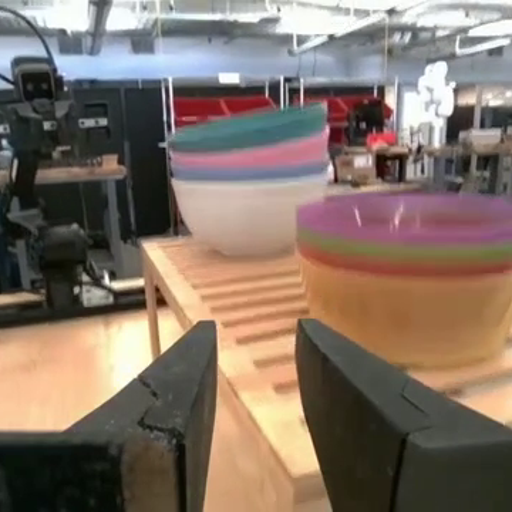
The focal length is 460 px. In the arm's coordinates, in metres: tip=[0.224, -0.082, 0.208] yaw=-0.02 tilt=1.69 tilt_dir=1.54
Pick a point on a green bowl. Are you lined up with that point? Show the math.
Green bowl: pixel (418, 245)
Going straight down, the gripper lands: below the image
Offset right in the image ~ 0.079 m
Offset up in the image ~ 0.092 m
Image right, in the arm's axes = (cos(yaw), sin(yaw)) = (cos(-0.02), sin(-0.02)) = (1.000, -0.020)
Image up, in the arm's axes = (-sin(yaw), cos(yaw)) = (0.020, 1.000)
Move = offset right * image right + offset up * image up = 0.079 * (1.000, -0.020) + 0.092 * (0.020, 1.000) = (0.081, 0.090) m
New position = tip + move = (0.224, -0.082) + (0.081, 0.090) = (0.305, 0.008) m
Distance to move = sqrt(0.081**2 + 0.090**2) = 0.121 m
Lined up (within 0.02 m)? 0.121 >= 0.02, so no
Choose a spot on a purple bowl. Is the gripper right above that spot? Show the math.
Purple bowl: pixel (418, 215)
Going straight down, the gripper lands: below the image
Offset right in the image ~ 0.113 m
Offset up in the image ~ 0.169 m
Image right, in the arm's axes = (cos(yaw), sin(yaw)) = (cos(-0.02), sin(-0.02)) = (1.000, -0.020)
Image up, in the arm's axes = (-sin(yaw), cos(yaw)) = (0.020, 1.000)
Move = offset right * image right + offset up * image up = 0.113 * (1.000, -0.020) + 0.169 * (0.020, 1.000) = (0.116, 0.167) m
New position = tip + move = (0.224, -0.082) + (0.116, 0.167) = (0.340, 0.085) m
Distance to move = sqrt(0.116**2 + 0.167**2) = 0.203 m
Lined up (within 0.02 m)? 0.203 >= 0.02, so no
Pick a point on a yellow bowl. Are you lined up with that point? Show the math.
Yellow bowl: pixel (414, 313)
Going straight down, the gripper lands: below the image
Offset right in the image ~ 0.080 m
Offset up in the image ~ 0.095 m
Image right, in the arm's axes = (cos(yaw), sin(yaw)) = (cos(-0.02), sin(-0.02)) = (1.000, -0.020)
Image up, in the arm's axes = (-sin(yaw), cos(yaw)) = (0.020, 1.000)
Move = offset right * image right + offset up * image up = 0.080 * (1.000, -0.020) + 0.095 * (0.020, 1.000) = (0.082, 0.093) m
New position = tip + move = (0.224, -0.082) + (0.082, 0.093) = (0.306, 0.011) m
Distance to move = sqrt(0.082**2 + 0.093**2) = 0.124 m
Lined up (within 0.02 m)? 0.124 >= 0.02, so no
